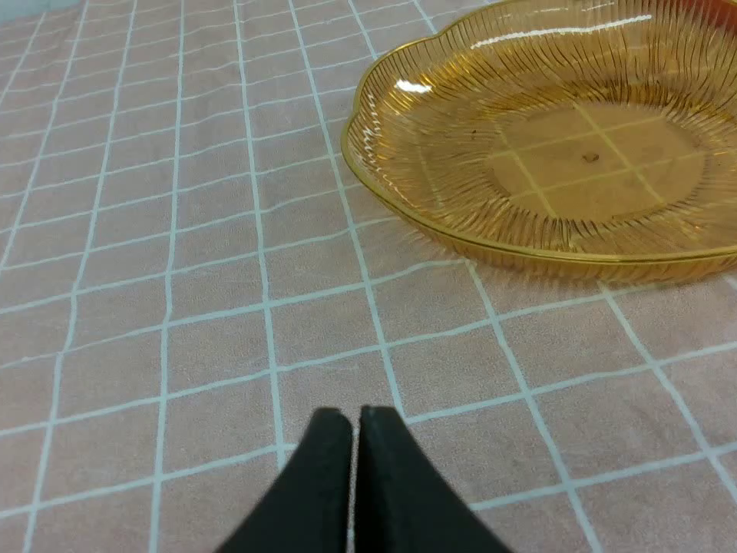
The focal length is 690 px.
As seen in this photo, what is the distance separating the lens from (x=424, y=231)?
298mm

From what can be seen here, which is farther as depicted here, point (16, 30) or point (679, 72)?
point (16, 30)

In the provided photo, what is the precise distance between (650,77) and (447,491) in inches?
14.45

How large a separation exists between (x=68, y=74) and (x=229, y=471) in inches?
15.43

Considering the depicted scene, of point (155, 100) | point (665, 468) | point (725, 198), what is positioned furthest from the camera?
point (155, 100)

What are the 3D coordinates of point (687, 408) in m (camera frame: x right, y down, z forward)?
(0.110, 0.046, 0.245)

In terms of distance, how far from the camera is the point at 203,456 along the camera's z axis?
9.99 inches

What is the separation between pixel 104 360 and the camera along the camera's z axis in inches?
11.56

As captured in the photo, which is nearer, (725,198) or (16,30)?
(725,198)

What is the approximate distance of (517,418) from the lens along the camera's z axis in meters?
0.248

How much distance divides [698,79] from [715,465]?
0.237m

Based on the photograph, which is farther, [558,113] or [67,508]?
[558,113]

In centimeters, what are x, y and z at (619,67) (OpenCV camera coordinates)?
(14.2, -11.9, 40.4)

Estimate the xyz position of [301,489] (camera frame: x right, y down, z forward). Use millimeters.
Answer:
(-8, 27, 86)

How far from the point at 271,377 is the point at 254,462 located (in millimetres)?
39

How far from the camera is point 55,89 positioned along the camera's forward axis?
0.500 meters

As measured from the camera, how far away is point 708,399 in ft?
0.811

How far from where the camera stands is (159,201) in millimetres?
378

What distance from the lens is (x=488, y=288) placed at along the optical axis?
297mm

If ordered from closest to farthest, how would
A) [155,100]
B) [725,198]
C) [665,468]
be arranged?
[665,468], [725,198], [155,100]

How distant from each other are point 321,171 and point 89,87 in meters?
0.223

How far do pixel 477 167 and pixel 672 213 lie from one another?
0.096 meters

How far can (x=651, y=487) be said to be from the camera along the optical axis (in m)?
0.224
